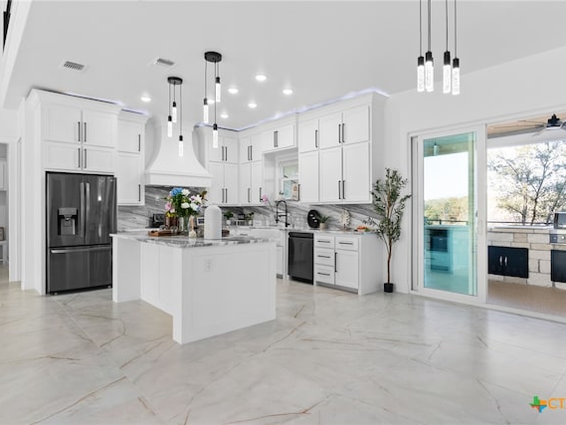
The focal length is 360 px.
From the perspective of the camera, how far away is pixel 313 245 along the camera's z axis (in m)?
5.54

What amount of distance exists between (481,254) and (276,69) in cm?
326

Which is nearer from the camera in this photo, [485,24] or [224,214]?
[485,24]

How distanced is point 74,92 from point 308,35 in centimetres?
344

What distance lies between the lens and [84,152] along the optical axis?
5.20 metres

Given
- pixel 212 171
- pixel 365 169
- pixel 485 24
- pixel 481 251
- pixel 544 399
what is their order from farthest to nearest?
1. pixel 212 171
2. pixel 365 169
3. pixel 481 251
4. pixel 485 24
5. pixel 544 399

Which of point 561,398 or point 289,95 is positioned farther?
point 289,95

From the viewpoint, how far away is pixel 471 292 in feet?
14.3

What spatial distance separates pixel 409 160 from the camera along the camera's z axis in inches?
194

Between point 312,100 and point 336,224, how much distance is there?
2043 mm

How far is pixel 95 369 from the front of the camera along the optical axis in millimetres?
2625

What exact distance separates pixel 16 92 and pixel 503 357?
21.0ft

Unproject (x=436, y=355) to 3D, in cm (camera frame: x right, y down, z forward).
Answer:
(119, 111, 278)

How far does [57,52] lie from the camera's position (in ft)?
12.4

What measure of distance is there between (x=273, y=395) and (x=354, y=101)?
4.12 m

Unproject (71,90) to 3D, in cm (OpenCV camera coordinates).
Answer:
(-279, -162, 490)

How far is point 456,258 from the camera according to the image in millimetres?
4544

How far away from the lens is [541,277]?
5233 mm

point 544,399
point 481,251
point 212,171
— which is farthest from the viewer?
point 212,171

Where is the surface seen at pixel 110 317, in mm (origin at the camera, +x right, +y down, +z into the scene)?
(-1821, 1108, 3918)

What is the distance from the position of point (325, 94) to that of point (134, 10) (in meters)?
2.74

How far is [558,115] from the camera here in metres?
4.68
